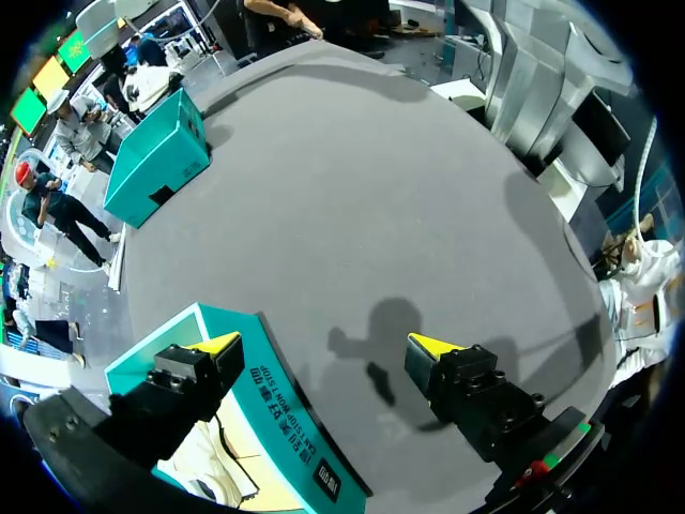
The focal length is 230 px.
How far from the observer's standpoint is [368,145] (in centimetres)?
40.6

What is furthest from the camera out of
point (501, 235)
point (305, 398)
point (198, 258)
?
point (198, 258)

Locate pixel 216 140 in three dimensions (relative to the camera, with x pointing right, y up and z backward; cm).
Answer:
(-32.6, 31.8, -50.3)

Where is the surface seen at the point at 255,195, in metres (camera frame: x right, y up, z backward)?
(-0.155, 0.118, -0.409)

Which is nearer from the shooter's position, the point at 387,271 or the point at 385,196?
the point at 387,271

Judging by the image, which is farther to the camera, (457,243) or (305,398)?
(457,243)

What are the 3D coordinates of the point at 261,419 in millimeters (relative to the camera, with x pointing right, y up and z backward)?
(-75, -165, -177)

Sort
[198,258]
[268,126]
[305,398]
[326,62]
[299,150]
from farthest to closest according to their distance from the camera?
[326,62] > [268,126] > [299,150] > [198,258] > [305,398]

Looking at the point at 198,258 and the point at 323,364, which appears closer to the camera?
the point at 323,364

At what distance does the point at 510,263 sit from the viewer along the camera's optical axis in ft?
0.959

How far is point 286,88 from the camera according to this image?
53.7 centimetres

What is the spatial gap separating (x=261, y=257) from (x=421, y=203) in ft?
0.915

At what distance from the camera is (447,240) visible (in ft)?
1.061

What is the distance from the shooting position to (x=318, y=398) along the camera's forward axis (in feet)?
0.916

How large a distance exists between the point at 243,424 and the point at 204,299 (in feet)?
0.862

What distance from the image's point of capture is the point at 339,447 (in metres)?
0.248

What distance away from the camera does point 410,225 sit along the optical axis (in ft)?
1.118

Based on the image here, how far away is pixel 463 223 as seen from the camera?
327 mm

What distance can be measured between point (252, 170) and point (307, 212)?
0.582 feet

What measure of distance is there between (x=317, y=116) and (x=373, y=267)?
0.383 metres

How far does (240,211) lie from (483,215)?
443 millimetres

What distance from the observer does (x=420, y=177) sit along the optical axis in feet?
1.201

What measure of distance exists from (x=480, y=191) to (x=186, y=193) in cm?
64.0
